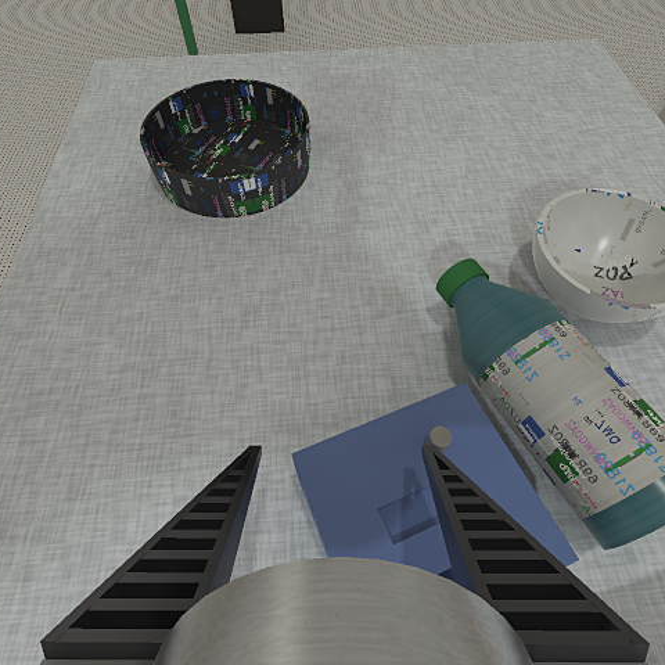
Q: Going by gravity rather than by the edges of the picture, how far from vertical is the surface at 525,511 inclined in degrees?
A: 90
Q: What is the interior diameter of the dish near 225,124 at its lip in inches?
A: 5
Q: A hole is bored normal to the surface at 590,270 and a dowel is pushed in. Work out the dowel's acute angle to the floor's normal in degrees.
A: 1
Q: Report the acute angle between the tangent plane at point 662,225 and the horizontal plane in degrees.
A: 80
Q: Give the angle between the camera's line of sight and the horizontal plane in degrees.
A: 58
